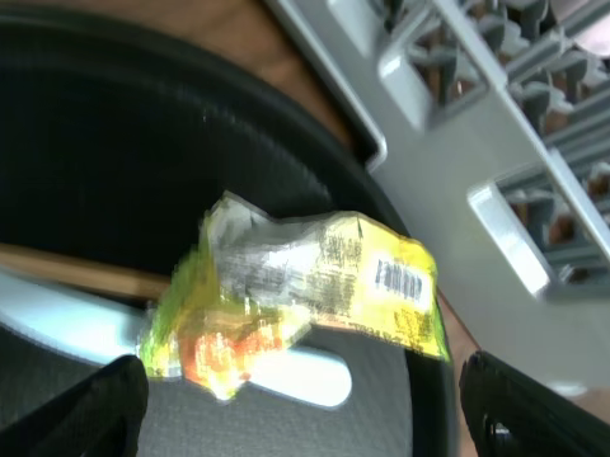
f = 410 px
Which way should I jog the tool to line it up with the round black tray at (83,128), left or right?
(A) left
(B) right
(A) left
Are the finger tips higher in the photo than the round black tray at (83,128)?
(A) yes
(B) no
(B) no
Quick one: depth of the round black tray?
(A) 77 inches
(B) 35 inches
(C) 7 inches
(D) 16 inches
(C) 7 inches
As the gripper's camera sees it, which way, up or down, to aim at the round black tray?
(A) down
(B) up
(B) up
